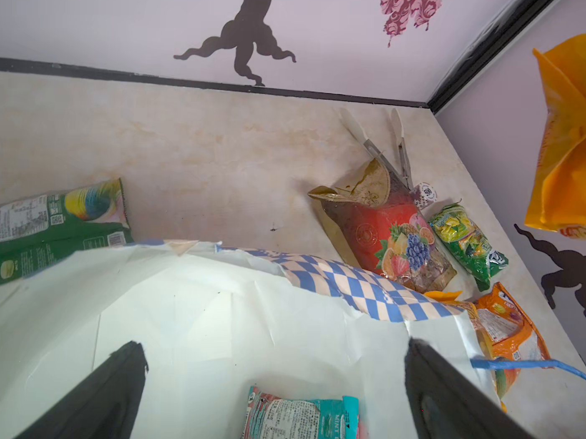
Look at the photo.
Does the TCP fall short of the flat green packet @ x=36, y=238 after 370 mm along its heading? nope
Quick one: fingertip distance to the teal packet @ x=298, y=429? In millimetres, please. 237 mm
Tell me if the flat green packet @ x=36, y=238 is further right than the fingers. nope
